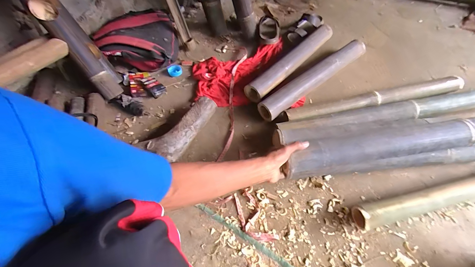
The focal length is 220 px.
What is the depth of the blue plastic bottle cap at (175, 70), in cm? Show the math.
Opposite edges: (166, 70), (182, 70)
Actual size ≈ 7.0 cm
Size in the image = 182 - 166 = 16 px
Depth = focal length × actual size / size in the image = 220 × 7.0 / 16 = 96.2 cm
